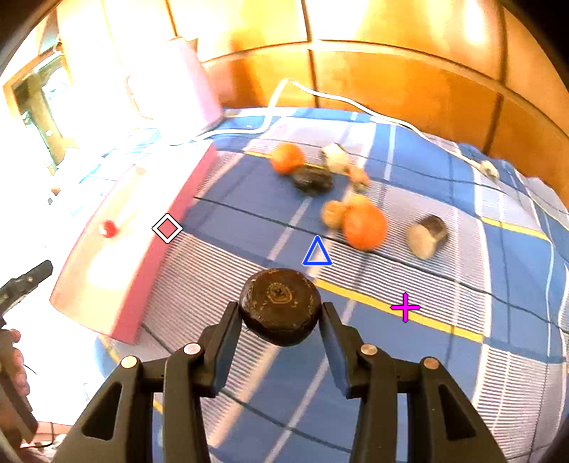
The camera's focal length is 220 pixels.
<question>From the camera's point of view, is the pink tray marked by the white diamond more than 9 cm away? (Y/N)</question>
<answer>Y</answer>
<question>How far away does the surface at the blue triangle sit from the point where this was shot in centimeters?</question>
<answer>19.2 cm</answer>
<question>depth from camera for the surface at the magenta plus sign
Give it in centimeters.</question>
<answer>14.7 cm</answer>
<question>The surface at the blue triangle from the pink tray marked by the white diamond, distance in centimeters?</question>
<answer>15.3 cm</answer>
